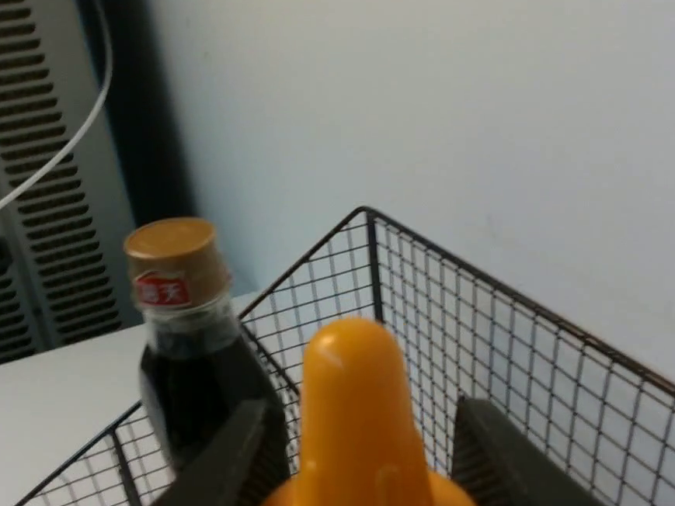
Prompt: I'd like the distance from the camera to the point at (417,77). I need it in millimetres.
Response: 409mm

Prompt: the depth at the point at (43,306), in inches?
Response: 38.5in

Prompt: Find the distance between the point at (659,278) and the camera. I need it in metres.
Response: 0.292m

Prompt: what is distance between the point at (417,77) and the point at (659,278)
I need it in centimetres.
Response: 18.3cm

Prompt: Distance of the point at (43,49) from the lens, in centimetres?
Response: 87.4cm

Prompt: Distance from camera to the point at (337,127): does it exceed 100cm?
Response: no

